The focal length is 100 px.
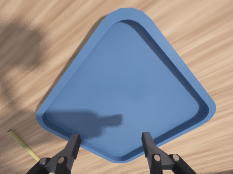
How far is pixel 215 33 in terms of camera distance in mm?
90

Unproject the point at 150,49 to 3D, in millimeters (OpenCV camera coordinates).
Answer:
(33, -36, 95)

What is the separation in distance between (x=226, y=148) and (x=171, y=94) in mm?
169

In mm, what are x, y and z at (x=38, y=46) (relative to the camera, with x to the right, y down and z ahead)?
(-77, -40, 100)

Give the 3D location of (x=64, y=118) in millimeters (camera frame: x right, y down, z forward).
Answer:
(-72, 45, 142)

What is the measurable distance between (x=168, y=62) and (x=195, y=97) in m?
0.061

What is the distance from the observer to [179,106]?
12.7cm

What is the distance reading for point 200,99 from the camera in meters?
0.121

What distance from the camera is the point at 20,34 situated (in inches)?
3.76

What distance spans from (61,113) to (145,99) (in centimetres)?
11.4

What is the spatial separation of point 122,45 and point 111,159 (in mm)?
190

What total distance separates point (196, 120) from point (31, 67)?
21.3cm

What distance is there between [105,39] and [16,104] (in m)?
0.149

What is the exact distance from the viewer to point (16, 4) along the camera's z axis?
8.5 cm

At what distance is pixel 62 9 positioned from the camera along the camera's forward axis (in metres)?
0.085

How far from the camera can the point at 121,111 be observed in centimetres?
13.4

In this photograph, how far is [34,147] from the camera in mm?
185

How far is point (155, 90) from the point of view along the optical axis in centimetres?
11.7
